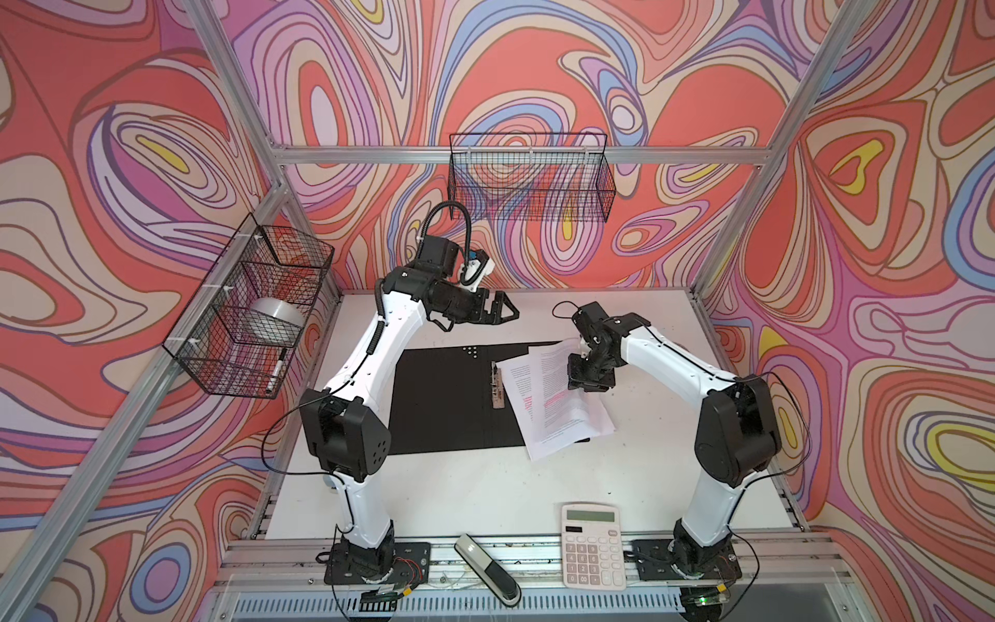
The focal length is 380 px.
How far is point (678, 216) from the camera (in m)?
1.087
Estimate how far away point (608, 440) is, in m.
0.910
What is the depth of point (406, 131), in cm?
90.7
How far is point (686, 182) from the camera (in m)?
1.016
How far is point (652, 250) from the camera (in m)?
1.178
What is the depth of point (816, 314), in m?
0.806
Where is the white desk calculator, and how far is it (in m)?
(593, 555), 0.739 m
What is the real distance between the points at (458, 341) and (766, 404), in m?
0.769
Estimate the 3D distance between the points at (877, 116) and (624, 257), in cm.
60.5
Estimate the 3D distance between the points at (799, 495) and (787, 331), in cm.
37.3
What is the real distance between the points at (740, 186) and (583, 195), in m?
0.415
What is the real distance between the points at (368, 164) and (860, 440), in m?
1.210
